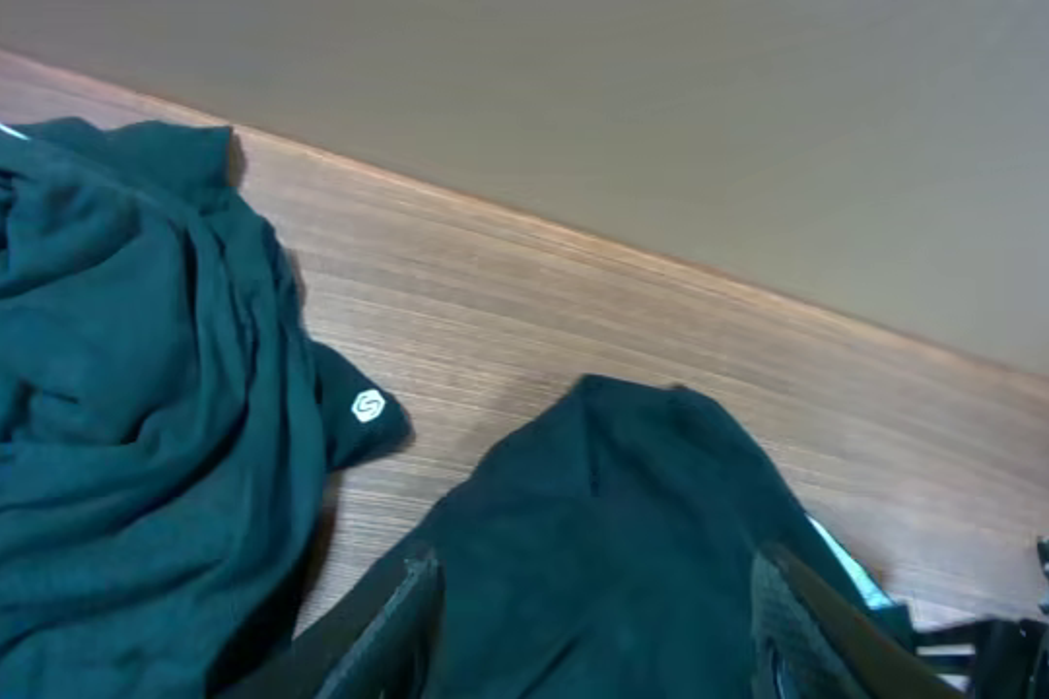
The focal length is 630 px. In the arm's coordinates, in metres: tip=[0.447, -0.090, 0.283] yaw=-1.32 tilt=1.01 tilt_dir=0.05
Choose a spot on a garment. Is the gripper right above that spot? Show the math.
Garment: at (171, 424)
Going straight down, the gripper lands at: (434, 670)
Error right in the image ≈ -0.140 m
Error up in the image ≈ 0.097 m
Image right, in the arm's axes = (cos(yaw), sin(yaw)) = (cos(-1.32), sin(-1.32)) = (0.248, -0.969)
Image up, in the arm's axes = (-sin(yaw), cos(yaw)) = (0.969, 0.248)
Move = error right × image right + error up × image up = -0.140 × (0.248, -0.969) + 0.097 × (0.969, 0.248) = (0.059, 0.160) m
Target = tip + move = (0.447, -0.090) + (0.059, 0.160) = (0.506, 0.070) m
Length of the move = √(0.059² + 0.160²) = 0.171 m
Lined up (within 0.02 m)? 0.171 ≥ 0.02, so no
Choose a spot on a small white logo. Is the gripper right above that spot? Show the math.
Small white logo: at (366, 406)
Going straight down, the gripper lands at: (434, 670)
Error right in the image ≈ -0.061 m
Error up in the image ≈ 0.138 m
Image right, in the arm's axes = (cos(yaw), sin(yaw)) = (cos(-1.32), sin(-1.32)) = (0.248, -0.969)
Image up, in the arm's axes = (-sin(yaw), cos(yaw)) = (0.969, 0.248)
Move = error right × image right + error up × image up = -0.061 × (0.248, -0.969) + 0.138 × (0.969, 0.248) = (0.119, 0.093) m
Target = tip + move = (0.447, -0.090) + (0.119, 0.093) = (0.566, 0.003) m
Length of the move = √(0.119² + 0.093²) = 0.151 m
Lined up (within 0.02 m)? 0.151 ≥ 0.02, so no
